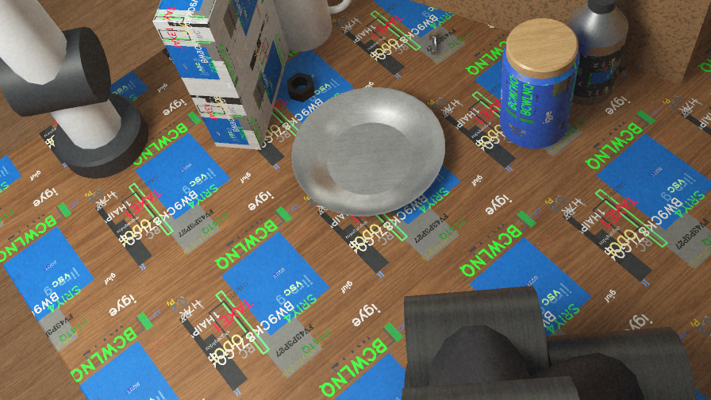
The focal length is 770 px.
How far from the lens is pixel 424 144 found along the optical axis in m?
0.927

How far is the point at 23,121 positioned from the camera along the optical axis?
200.9 centimetres

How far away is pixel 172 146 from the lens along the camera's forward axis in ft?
3.252

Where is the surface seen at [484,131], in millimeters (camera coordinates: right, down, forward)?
(157, -84, 939)

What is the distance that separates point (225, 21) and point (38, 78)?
215mm

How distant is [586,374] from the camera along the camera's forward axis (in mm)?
606

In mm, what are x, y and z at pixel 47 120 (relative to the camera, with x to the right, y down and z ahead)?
(-801, -207, 2001)

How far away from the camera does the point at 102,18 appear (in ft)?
7.100

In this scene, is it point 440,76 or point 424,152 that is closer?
point 424,152

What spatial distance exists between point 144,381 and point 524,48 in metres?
0.541

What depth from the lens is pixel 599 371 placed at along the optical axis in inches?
24.35

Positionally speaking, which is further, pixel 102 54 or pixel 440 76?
pixel 440 76

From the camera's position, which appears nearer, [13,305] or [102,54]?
[102,54]

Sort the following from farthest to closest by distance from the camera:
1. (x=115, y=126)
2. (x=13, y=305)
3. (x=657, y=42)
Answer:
(x=13, y=305)
(x=115, y=126)
(x=657, y=42)

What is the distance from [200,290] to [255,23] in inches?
12.51

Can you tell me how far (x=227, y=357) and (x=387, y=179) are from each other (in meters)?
0.276

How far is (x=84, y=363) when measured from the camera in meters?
0.854

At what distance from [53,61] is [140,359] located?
0.337 meters

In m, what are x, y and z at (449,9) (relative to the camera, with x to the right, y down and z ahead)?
(0.127, -0.256, 1.039)

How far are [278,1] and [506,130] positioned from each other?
1.073ft

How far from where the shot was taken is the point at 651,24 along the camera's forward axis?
881 mm

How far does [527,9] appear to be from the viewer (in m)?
0.964

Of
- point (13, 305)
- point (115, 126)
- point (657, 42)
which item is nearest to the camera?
point (657, 42)
